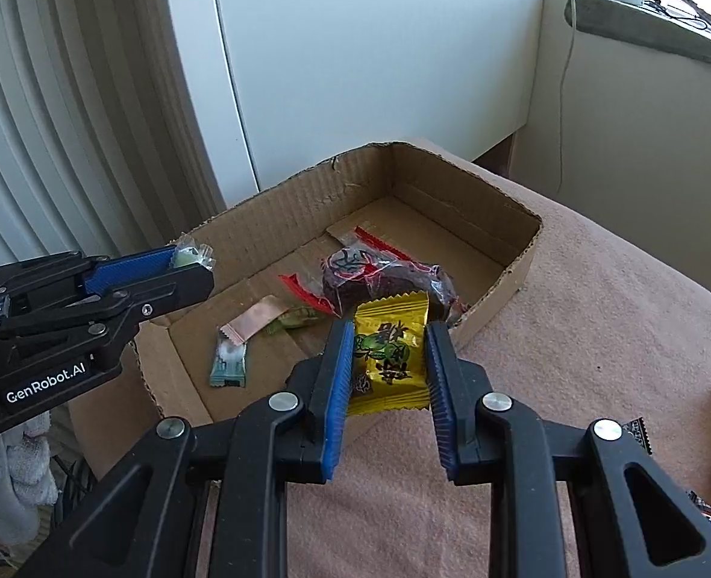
Depth check: which is nearer the camera, point (x=637, y=143) or point (x=385, y=423)? Answer: Point (x=385, y=423)
Between point (x=385, y=423) and point (x=637, y=143), how far is it (centimeters)? Answer: 66.3 cm
Give me the depth of point (x=510, y=255). (Unit: centimeters) Answer: 26.7 cm
Given 80 cm, is point (x=480, y=34) nearer the camera than that? Return a boolean. Answer: True
Find the distance between point (x=645, y=285) and the camera. (Unit: centimeters) Answer: 25.0 cm
From this vantage point, how far off is point (x=563, y=316) (centimeters)? Answer: 24.7 cm
Looking at this photo, what's the depth of point (x=164, y=252) (centimeters)? Answer: 17.6 cm
